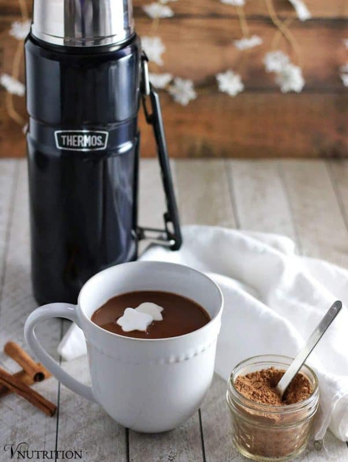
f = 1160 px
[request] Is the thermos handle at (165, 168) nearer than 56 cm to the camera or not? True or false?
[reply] false
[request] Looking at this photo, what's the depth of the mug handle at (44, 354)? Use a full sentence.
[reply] The range from the camera to the mug handle at (44, 354) is 91.9 cm.
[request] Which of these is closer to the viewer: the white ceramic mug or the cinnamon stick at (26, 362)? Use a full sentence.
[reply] Between the cinnamon stick at (26, 362) and the white ceramic mug, the nearer to the camera turns out to be the white ceramic mug.
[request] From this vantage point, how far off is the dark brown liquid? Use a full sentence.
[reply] The dark brown liquid is at a depth of 92.1 cm.
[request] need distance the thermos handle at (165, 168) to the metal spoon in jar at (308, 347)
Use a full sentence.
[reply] The thermos handle at (165, 168) and the metal spoon in jar at (308, 347) are 27.0 cm apart.
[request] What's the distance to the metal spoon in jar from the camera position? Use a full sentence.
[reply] Along the camera's viewing axis, the metal spoon in jar is 90.2 cm out.
